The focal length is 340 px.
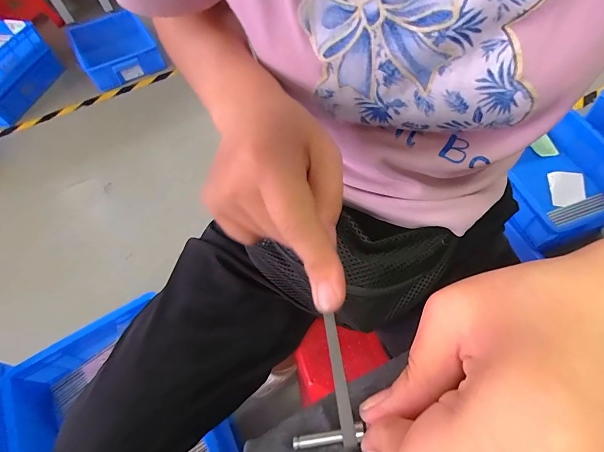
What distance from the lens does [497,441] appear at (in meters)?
0.079

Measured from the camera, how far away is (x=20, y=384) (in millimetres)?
708

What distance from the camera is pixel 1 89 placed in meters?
1.327

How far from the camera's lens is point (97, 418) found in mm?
362

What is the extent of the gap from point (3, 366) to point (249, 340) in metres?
0.585

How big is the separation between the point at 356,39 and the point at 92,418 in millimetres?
414

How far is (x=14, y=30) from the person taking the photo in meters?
1.391

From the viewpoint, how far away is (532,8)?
0.152 meters

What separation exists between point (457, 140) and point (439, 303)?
0.543 feet

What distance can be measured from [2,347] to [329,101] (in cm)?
148.2

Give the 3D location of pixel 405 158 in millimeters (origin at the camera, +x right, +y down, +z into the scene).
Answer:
(83, -54, 262)

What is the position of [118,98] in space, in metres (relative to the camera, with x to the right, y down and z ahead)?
(-0.719, -0.511, 1.396)

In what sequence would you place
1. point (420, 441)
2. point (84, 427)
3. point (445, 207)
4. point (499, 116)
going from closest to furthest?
point (420, 441) → point (499, 116) → point (445, 207) → point (84, 427)

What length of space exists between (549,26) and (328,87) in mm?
120

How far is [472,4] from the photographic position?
0.513 ft

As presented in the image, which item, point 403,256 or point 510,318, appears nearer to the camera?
point 510,318

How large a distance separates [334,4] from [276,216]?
0.395ft

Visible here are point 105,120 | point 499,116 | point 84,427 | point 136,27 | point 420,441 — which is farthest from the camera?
point 136,27

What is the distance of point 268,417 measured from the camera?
2.479 feet

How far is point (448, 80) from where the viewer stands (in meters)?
0.191

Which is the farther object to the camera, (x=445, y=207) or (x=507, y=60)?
(x=445, y=207)

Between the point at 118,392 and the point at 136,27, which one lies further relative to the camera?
the point at 136,27

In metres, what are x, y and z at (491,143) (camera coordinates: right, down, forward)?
(0.137, -0.059, 0.234)
